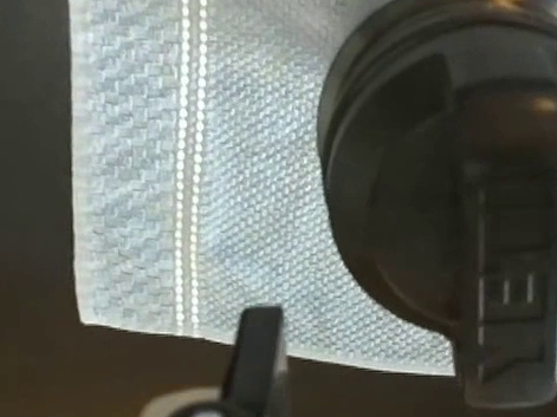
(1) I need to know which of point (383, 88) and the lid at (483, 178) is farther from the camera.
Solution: point (383, 88)
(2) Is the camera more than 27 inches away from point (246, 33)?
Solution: No.
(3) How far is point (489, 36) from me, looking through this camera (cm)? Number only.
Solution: 18.5
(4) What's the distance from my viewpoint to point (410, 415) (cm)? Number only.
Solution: 49.7
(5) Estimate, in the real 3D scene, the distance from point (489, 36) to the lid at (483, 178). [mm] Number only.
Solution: 44
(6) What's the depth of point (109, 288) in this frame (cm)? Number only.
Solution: 48.6
